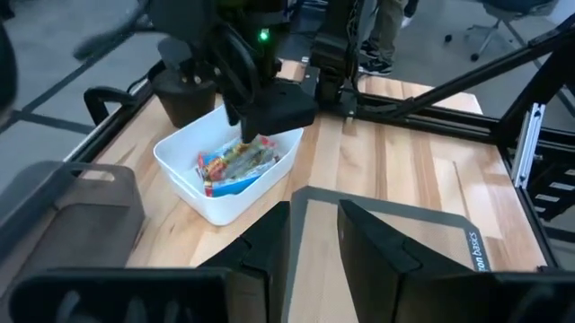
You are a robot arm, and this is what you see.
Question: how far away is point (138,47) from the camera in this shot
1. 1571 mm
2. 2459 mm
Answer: 2

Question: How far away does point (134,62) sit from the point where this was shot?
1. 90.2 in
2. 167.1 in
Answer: 1

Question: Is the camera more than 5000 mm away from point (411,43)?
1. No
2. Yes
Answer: 1

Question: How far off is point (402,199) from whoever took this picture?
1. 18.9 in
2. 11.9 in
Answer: 1

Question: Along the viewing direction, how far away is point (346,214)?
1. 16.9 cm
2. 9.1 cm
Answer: 2

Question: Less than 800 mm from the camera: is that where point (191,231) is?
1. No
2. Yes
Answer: 2

